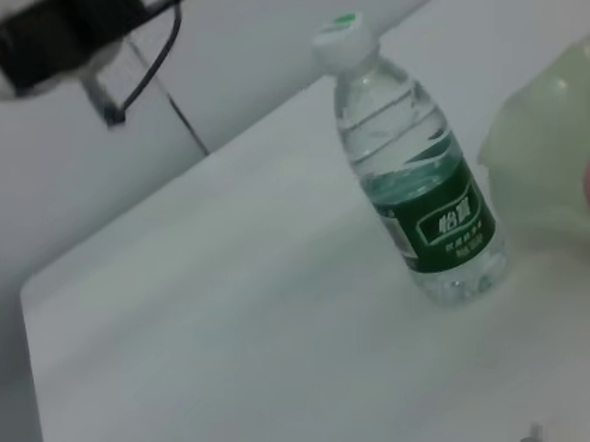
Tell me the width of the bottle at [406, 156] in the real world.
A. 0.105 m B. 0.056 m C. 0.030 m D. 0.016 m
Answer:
B.
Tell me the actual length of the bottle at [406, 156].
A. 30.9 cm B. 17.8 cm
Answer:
B.
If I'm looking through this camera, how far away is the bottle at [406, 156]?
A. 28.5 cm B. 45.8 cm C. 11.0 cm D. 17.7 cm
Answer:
B.
